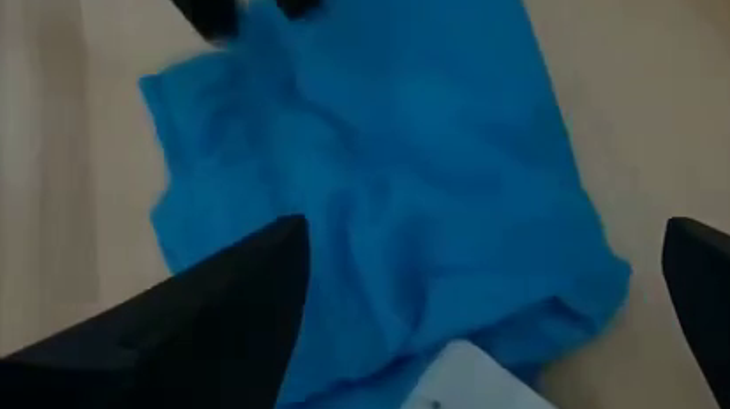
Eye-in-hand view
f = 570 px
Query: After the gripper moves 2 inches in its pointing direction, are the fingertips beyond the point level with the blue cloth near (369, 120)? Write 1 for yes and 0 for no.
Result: 0
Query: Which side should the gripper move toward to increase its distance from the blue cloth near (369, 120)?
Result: Right.
